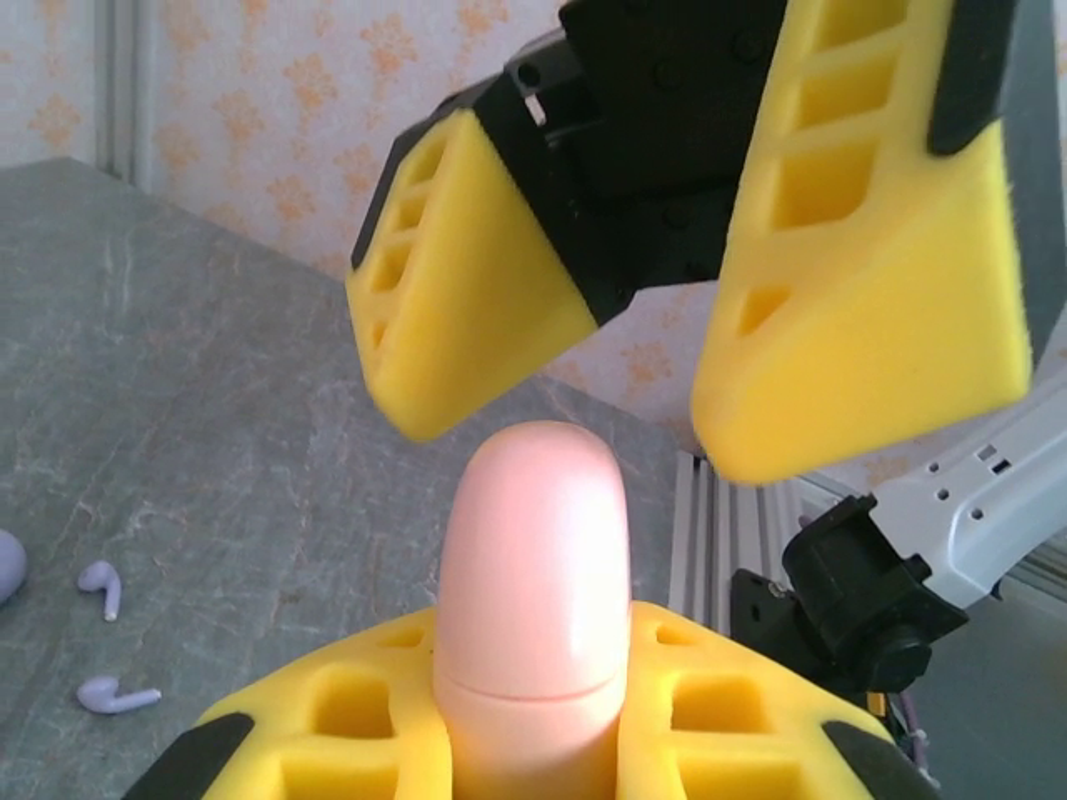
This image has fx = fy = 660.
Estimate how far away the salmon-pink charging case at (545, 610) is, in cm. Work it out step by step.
Physical size: about 1.9 cm
Edges: (437, 607), (628, 614)
Apparent size = sqrt((628 - 437)^2 + (614 - 607)^2) = 191 px
Depth = focal length * physical size / apparent size = 660 * 1.9 / 191 = 6.6 cm
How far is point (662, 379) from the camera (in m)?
0.703
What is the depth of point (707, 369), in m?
0.071
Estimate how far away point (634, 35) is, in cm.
12.3
